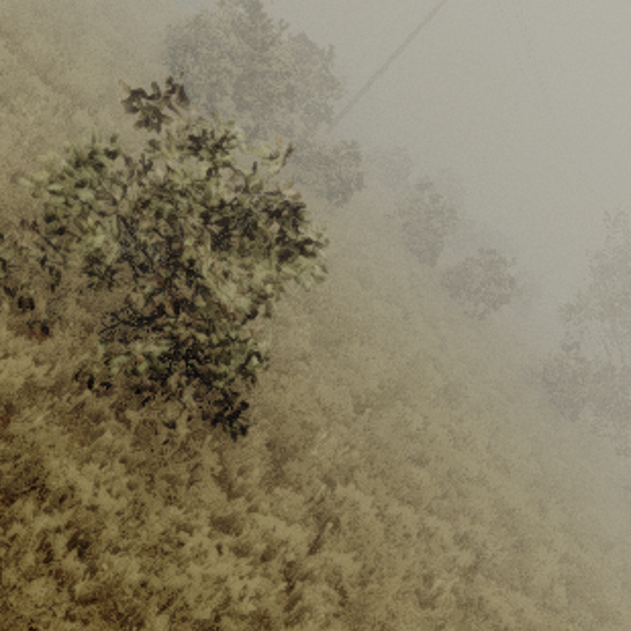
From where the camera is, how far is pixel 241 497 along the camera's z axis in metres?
6.65

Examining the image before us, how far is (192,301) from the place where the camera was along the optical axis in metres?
6.70

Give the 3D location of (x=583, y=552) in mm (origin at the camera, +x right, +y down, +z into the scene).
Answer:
(5828, 5153, 12951)

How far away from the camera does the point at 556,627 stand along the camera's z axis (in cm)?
877

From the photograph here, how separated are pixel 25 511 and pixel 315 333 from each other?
772 centimetres

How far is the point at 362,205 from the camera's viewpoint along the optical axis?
2667 cm

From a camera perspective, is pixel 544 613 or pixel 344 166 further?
pixel 344 166

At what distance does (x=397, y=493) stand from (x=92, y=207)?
5.24m

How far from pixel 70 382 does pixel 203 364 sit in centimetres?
122

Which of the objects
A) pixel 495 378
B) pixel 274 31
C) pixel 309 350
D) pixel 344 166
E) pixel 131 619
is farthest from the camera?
pixel 344 166

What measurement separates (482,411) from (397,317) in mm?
3398

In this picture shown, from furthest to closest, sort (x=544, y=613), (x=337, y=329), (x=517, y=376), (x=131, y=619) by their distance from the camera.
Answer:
1. (x=517, y=376)
2. (x=337, y=329)
3. (x=544, y=613)
4. (x=131, y=619)

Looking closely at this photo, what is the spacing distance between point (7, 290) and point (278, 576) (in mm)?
3544

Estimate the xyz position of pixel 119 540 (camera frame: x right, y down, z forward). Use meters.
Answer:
(-1.47, 1.75, 5.17)

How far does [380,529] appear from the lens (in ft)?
23.4

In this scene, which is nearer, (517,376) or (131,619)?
(131,619)

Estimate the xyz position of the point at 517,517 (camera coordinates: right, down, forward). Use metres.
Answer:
(3.86, 3.85, 11.62)

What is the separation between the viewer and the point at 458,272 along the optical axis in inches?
1018

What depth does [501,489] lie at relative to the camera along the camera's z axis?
38.9 ft

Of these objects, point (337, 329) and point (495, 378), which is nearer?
point (337, 329)

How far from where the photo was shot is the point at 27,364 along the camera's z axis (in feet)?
18.6
